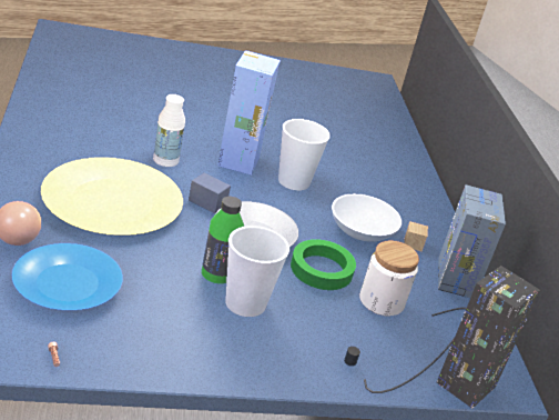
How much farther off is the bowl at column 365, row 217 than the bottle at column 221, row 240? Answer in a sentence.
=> Along the optical axis, the bowl at column 365, row 217 lies beyond the bottle at column 221, row 240 by 1 foot.
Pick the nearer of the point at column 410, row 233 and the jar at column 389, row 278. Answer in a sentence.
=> When the point at column 410, row 233 and the jar at column 389, row 278 are compared by distance to the camera, the closer is the jar at column 389, row 278.
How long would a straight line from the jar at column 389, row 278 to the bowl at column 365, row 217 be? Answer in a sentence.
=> The jar at column 389, row 278 and the bowl at column 365, row 217 are 1 foot apart.
